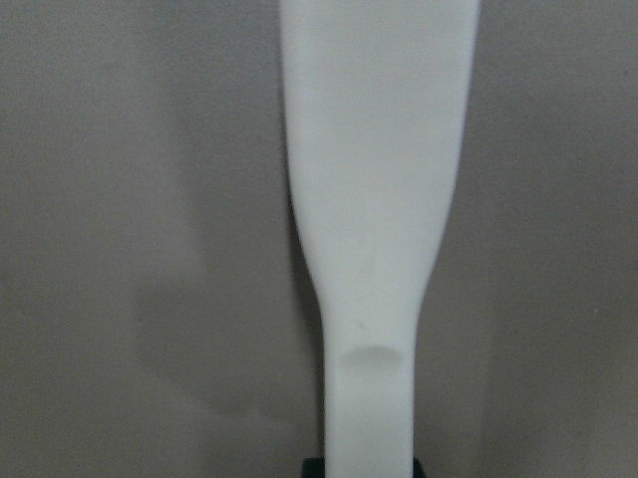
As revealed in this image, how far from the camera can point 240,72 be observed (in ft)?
0.534

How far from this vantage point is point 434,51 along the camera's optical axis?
14.5 centimetres

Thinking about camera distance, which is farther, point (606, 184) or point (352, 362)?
point (606, 184)

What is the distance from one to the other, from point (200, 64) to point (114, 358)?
115 mm

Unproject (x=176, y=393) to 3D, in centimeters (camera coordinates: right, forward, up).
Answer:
(-5.5, 17.8, -6.1)

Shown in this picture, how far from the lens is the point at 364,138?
140 millimetres

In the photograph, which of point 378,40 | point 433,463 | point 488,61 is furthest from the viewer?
point 433,463

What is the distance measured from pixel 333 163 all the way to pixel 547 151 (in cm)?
8.2

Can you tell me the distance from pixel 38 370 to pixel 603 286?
21.8 centimetres

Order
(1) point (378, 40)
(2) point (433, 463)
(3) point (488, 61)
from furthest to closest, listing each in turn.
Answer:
(2) point (433, 463) > (3) point (488, 61) > (1) point (378, 40)

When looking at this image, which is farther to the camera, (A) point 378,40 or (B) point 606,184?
(B) point 606,184

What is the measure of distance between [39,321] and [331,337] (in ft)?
0.377

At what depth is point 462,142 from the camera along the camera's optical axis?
0.164 m

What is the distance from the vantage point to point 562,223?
6.68 inches

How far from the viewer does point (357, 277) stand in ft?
0.461

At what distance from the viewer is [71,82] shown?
0.534ft

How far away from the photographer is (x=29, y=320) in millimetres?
175

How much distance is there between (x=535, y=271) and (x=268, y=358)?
106mm

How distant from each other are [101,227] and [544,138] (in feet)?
0.541

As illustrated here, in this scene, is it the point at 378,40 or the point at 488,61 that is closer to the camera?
the point at 378,40

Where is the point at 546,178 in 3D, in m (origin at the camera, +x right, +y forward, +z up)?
(0.083, 0.168, 0.021)

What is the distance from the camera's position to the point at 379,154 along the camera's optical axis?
0.141 metres

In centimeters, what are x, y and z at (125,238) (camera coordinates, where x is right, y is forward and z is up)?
(-7.2, 17.0, 0.0)
